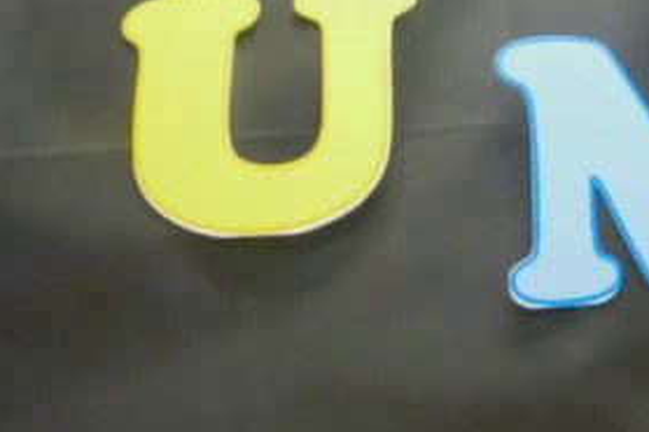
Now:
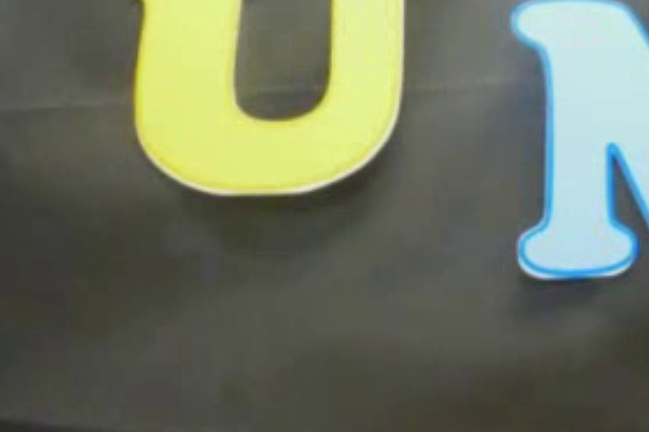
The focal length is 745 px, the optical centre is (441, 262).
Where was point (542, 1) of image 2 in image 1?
[524, 41]
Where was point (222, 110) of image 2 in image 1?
[218, 155]
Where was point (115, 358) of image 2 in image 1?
[120, 396]
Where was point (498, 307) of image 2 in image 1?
[491, 337]
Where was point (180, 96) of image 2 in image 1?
[177, 142]
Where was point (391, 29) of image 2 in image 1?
[379, 72]
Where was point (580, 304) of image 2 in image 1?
[569, 332]
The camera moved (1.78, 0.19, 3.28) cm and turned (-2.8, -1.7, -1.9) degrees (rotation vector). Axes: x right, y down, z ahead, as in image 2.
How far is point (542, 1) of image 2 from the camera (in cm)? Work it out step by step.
In image 1: (524, 41)
Lens distortion: too large to triangulate
Depth by eye ≈ 79.2 cm
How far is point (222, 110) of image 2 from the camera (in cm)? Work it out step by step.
In image 1: (218, 155)
Lens distortion: too large to triangulate
Depth by eye ≈ 80.5 cm
